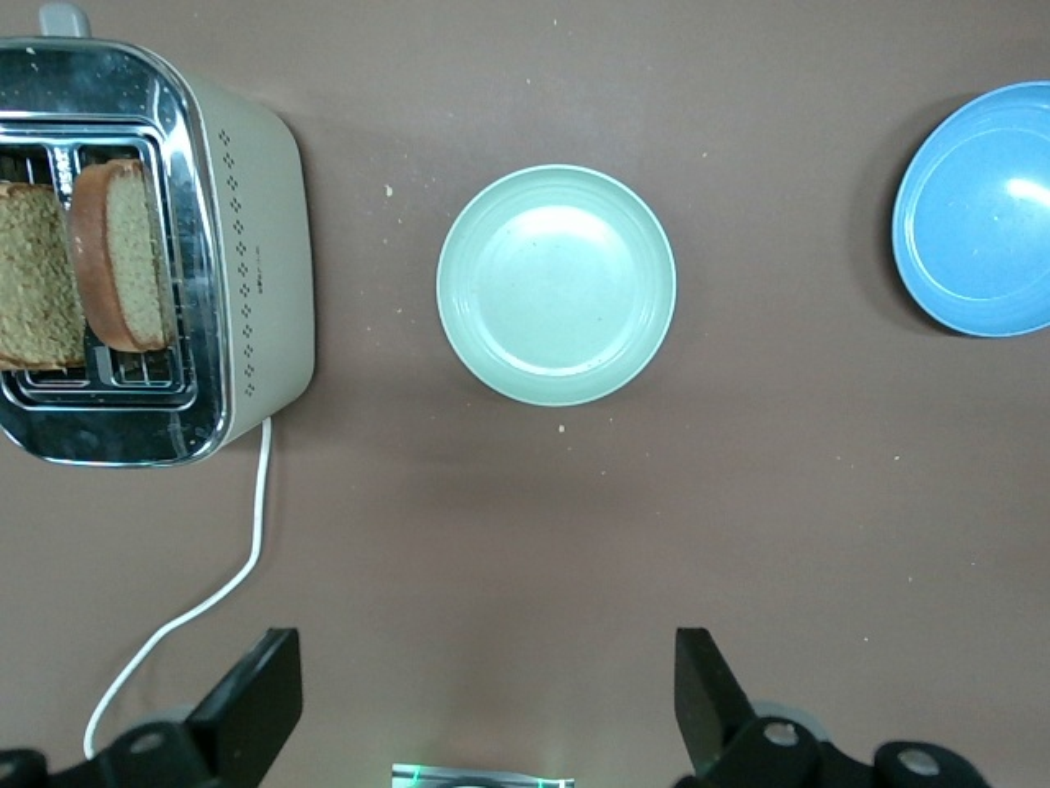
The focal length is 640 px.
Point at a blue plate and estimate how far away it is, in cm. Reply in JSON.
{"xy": [980, 209], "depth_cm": 52.4}
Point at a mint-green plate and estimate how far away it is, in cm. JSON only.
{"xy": [556, 286], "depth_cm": 54.7}
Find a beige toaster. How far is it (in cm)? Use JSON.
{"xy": [255, 247], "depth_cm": 42.3}
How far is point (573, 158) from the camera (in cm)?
52.6
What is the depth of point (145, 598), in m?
0.631
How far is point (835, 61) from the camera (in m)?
0.505
